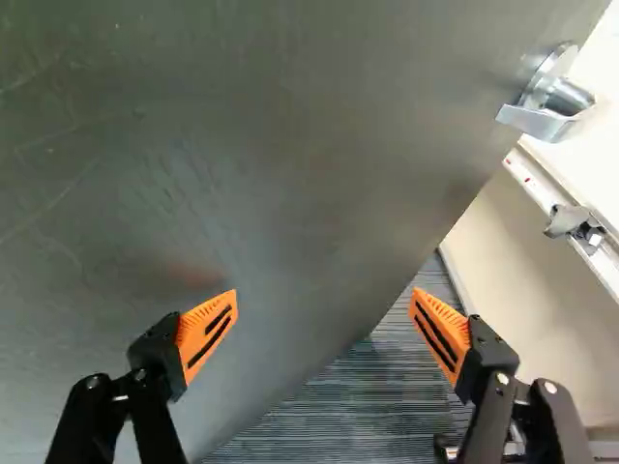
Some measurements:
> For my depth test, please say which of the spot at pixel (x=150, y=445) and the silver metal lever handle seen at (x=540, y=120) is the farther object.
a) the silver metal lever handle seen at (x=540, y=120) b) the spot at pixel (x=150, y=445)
a
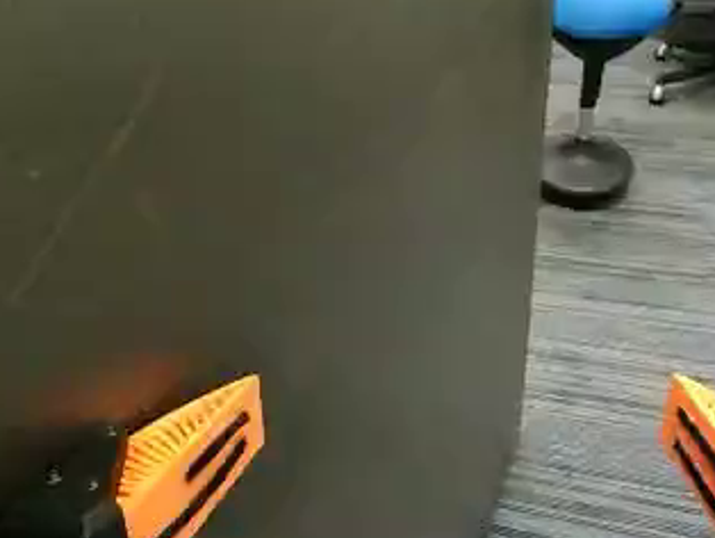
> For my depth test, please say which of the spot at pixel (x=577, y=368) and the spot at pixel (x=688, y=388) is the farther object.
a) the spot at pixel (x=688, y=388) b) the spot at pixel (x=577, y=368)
b
